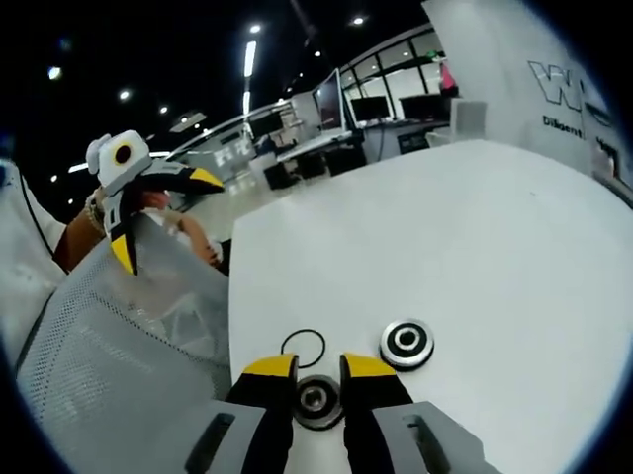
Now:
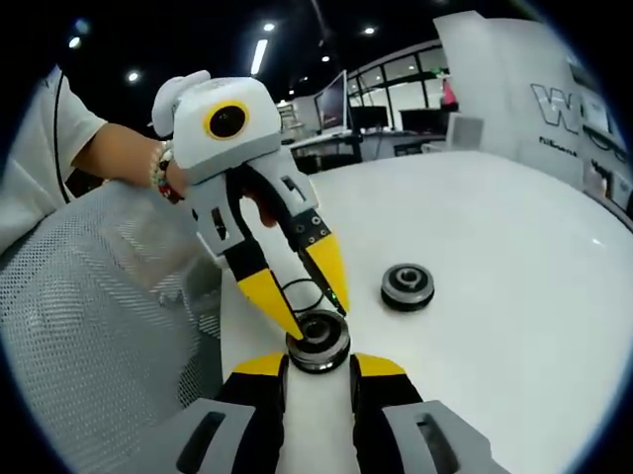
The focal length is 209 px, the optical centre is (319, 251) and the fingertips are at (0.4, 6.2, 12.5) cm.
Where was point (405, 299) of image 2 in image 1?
[404, 363]
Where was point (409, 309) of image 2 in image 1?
[409, 369]
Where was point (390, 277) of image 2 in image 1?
[388, 340]
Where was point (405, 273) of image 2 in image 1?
[403, 333]
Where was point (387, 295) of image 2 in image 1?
[386, 359]
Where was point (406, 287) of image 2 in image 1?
[405, 351]
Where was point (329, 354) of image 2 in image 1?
[326, 420]
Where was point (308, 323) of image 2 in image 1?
[307, 390]
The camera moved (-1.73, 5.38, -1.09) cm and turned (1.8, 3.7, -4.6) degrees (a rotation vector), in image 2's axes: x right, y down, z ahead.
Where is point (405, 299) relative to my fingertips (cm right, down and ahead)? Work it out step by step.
In image 1: (404, 363)
Lens distortion: too large to triangulate
Depth by eye ≈ 13.7 cm
Right of the camera ≈ 6.1 cm
Down from the camera ≈ 3.4 cm
From the fingertips = (right, down, depth) - fingertips = (6.1, 3.4, 13.7) - (0.4, 6.2, 12.5) = (5.7, -2.8, 1.2) cm
Between the fingers? no
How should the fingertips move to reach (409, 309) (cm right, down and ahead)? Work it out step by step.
In image 1: (409, 369)
Lens distortion: too large to triangulate
Depth by eye ≈ 13.9 cm
Right of the camera ≈ 6.6 cm
Down from the camera ≈ 4.3 cm
From the fingertips = (right, down, depth) - fingertips = (6.6, 4.3, 13.9) - (0.4, 6.2, 12.5) = (6.2, -1.9, 1.4) cm
Between the fingers? no
